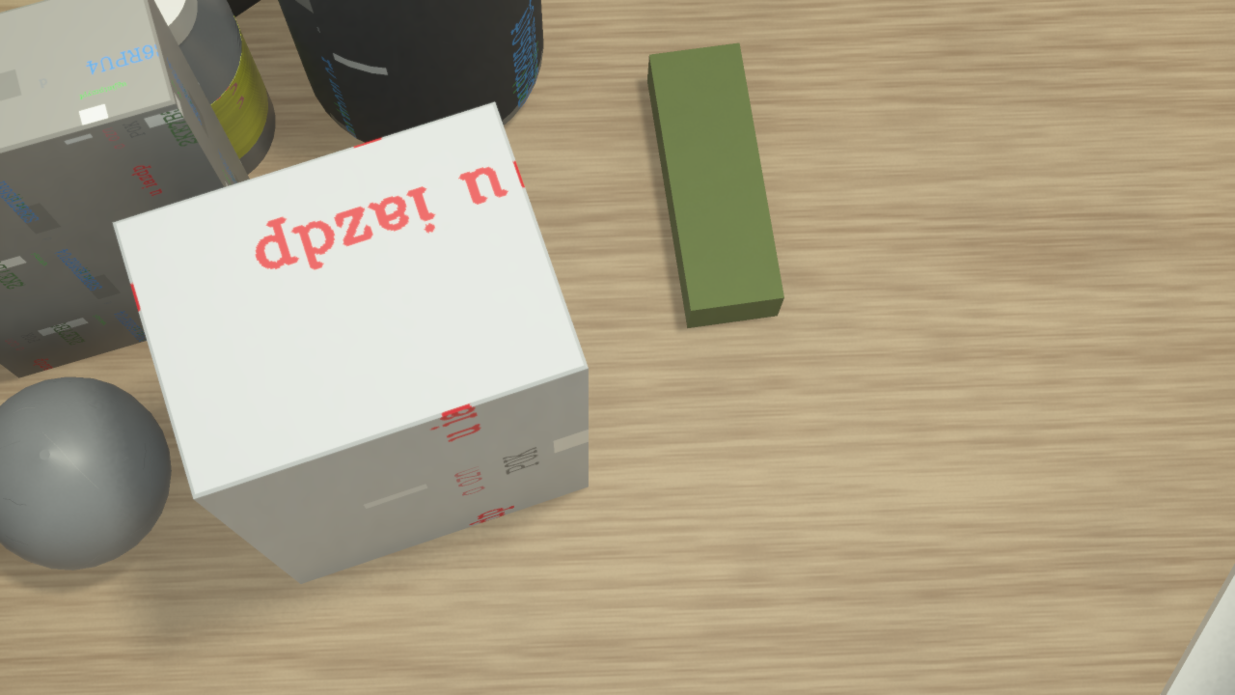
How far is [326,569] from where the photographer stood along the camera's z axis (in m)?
0.550

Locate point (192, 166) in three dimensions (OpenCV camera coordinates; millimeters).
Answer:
(-107, -45, 459)

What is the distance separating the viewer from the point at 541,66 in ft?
1.981

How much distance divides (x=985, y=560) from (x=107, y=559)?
264 millimetres

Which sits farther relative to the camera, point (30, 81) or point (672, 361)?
point (672, 361)

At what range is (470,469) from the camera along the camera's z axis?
1.578ft

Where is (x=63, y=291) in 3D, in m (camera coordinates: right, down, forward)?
(-0.156, -0.016, 0.514)

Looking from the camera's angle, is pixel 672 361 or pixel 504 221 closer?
pixel 504 221

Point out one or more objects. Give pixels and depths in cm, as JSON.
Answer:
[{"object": "block", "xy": [714, 185], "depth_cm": 57.2}]

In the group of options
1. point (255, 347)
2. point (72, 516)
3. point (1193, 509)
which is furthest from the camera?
point (1193, 509)

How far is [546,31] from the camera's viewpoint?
60.7cm

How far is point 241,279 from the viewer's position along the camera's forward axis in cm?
42.0

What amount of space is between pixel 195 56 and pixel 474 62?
7.9cm

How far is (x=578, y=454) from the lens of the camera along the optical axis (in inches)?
20.14

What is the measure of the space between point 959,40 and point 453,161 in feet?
0.799

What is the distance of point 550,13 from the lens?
0.608m

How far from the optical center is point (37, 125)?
0.419 metres

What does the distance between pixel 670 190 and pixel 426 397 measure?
183 millimetres
